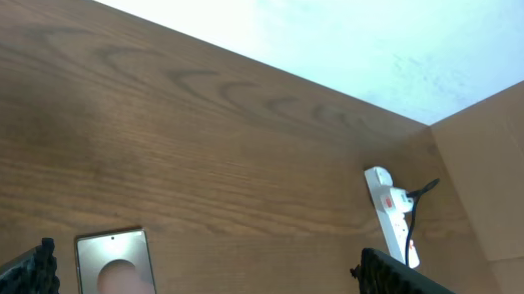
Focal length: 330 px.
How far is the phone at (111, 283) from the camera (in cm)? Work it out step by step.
Physical span ≈ 7.5 cm
Opposite edges: (81, 287), (152, 278)
Span in pixels = √((152 - 81)² + (287 - 278)²) = 72 px
Distance from the camera = focal length · physical span / span in pixels = 330 · 7.5 / 72 = 34.4 cm
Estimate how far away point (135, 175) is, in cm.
41.8
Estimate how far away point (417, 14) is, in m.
0.605
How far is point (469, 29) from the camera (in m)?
0.656
